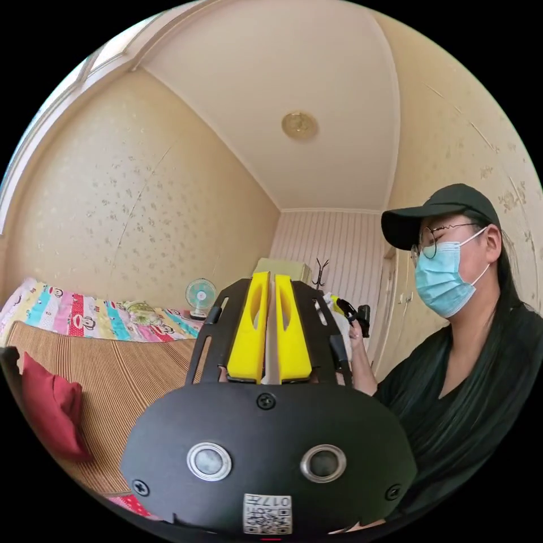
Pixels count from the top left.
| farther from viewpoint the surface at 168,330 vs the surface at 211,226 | The surface at 211,226. |
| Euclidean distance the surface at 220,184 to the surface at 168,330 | 179 cm. |
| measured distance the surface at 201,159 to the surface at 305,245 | 216 cm. |
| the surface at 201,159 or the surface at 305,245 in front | The surface at 201,159. |
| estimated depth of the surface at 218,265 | 204 cm. |
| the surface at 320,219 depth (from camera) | 287 cm. |
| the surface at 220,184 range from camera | 180 cm. |
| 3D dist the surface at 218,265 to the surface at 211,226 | 52 cm. |
